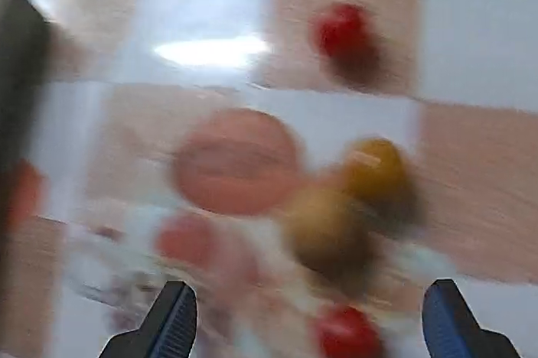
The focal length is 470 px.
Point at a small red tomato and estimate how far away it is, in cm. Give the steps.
Position in the image: (350, 342)
Edges: (323, 356), (372, 324)
Span in pixels = sqrt((372 - 323)**2 + (356 - 324)**2) = 59 px
Actual span ~ 1.8 cm
Distance from the camera = focal length * actual span / span in pixels = 470 * 1.8 / 59 = 14.3 cm
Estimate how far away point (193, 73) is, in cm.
18.8
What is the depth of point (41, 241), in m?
0.176
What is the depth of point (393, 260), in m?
0.155
